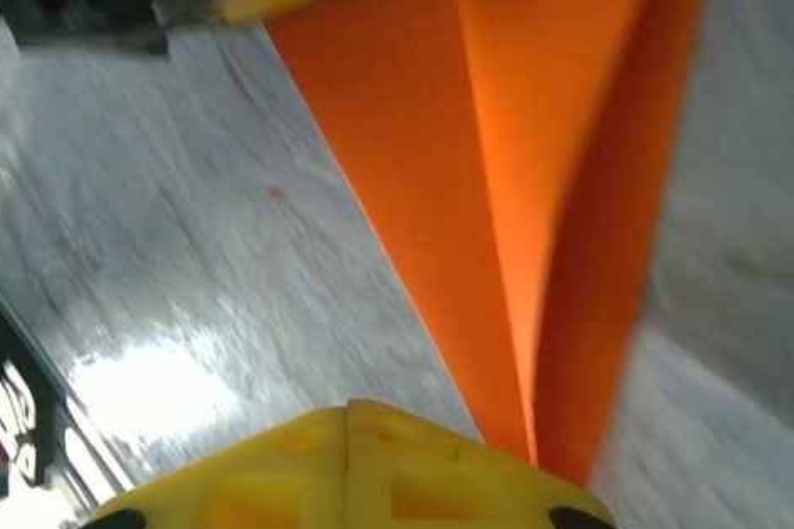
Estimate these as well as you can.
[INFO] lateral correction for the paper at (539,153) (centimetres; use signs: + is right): 3.4
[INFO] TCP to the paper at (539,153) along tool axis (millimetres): 37
